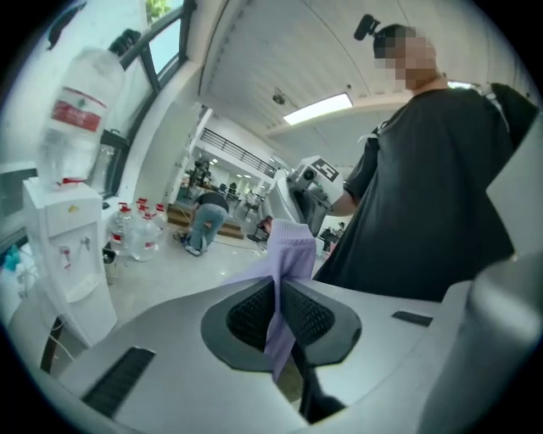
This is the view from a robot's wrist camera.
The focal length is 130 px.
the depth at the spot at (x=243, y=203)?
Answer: 5.12 meters
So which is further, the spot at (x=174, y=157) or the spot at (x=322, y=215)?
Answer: The spot at (x=174, y=157)
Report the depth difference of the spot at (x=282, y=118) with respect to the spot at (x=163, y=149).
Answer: 1.13 meters
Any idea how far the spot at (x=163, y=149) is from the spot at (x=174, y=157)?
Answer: 0.19 meters
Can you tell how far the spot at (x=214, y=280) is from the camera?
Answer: 1.33 meters
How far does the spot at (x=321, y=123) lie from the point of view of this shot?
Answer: 2.06 meters
